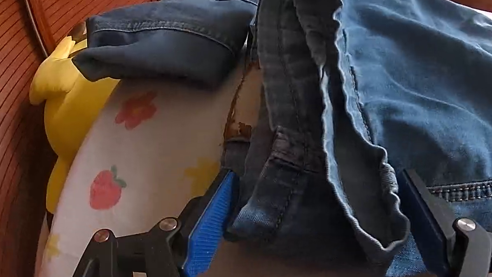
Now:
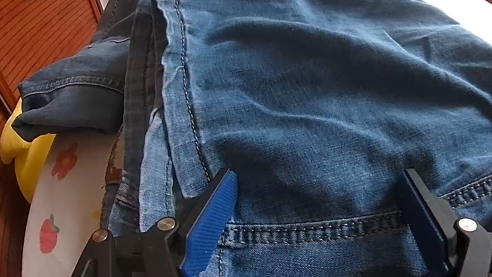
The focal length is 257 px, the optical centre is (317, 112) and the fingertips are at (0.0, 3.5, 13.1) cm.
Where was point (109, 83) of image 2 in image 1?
[216, 35]
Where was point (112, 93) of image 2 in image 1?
[218, 46]
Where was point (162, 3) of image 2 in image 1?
out of view
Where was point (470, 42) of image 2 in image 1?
out of view
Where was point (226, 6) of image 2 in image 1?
out of view
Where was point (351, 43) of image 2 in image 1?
[465, 47]
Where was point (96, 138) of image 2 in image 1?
[186, 90]
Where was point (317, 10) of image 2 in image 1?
[427, 14]
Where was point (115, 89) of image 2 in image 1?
[222, 43]
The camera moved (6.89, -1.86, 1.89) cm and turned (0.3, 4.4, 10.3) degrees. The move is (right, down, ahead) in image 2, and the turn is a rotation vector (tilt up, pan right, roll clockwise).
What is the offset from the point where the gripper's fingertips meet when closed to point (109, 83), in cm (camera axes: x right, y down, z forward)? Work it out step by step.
In image 1: (216, 35)
Lens distortion: too large to triangulate
Depth by eye: about 15.8 cm
Right of the camera: about -17.0 cm
Down from the camera: about -2.4 cm
Offset = (right, down, depth) - fingertips = (-17.0, -2.4, 15.8) - (0.0, 3.5, 13.1) = (-17.0, -5.9, 2.7) cm
If I closed now, would that point be between the fingertips? no
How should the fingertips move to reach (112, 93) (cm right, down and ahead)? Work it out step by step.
In image 1: (218, 46)
Lens distortion: too large to triangulate
Depth by eye: about 15.7 cm
Right of the camera: about -16.4 cm
Down from the camera: about -1.6 cm
Offset = (right, down, depth) - fingertips = (-16.4, -1.6, 15.7) - (0.0, 3.5, 13.1) = (-16.4, -5.1, 2.6) cm
If I closed now, would that point be between the fingertips? no
